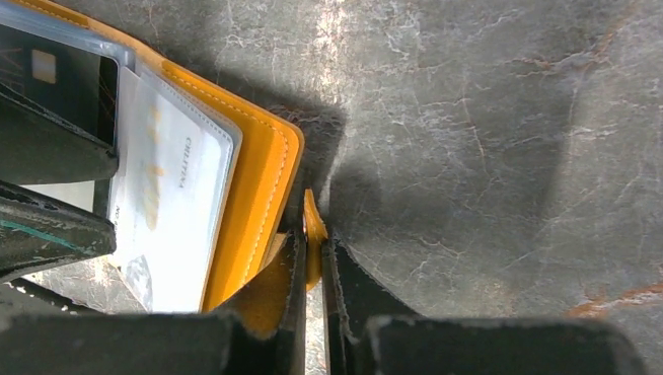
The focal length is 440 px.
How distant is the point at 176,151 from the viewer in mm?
136

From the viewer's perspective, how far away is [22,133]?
0.479 ft

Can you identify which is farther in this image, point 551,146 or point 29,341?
point 551,146

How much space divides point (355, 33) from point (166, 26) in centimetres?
6.8

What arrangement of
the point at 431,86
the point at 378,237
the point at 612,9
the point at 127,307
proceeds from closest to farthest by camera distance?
the point at 612,9, the point at 431,86, the point at 378,237, the point at 127,307

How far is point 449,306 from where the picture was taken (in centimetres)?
14.6

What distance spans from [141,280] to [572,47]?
0.538ft

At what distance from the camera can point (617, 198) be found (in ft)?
0.384

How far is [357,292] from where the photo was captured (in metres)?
0.090

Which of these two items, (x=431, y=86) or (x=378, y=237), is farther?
(x=378, y=237)

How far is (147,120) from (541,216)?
0.127 m

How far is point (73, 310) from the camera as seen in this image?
0.228 meters

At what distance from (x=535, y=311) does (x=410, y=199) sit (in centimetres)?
5.2

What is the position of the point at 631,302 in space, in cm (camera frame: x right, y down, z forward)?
(8.4, 3.2, 12.5)

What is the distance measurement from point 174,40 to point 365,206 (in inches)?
3.41

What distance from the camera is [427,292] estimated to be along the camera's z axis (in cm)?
14.7

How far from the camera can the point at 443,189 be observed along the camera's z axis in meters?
0.133

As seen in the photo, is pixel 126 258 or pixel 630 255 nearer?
pixel 630 255

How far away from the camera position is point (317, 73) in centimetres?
13.5

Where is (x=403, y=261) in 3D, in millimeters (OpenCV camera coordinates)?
(24, 25, 146)

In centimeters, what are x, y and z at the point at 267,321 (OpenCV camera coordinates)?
(-1.1, 2.2, 7.3)

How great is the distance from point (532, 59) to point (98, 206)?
0.167m

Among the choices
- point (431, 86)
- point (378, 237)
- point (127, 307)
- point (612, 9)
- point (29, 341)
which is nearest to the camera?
point (29, 341)
